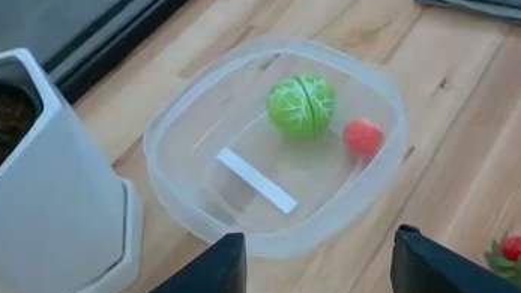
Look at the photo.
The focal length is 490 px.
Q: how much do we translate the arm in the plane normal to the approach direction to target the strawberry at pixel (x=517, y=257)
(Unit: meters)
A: 0.131 right and 0.088 down
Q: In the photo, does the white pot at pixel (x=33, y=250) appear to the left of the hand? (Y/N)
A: Y.
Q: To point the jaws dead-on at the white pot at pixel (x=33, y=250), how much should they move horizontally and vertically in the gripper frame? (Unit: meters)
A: 0.142 left and 0.080 down
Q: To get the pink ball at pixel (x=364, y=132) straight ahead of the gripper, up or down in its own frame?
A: down
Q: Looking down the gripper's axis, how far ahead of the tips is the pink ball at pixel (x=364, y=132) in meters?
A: 0.241
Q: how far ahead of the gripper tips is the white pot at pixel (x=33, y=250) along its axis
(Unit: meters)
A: 0.140
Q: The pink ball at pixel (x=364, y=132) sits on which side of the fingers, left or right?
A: right
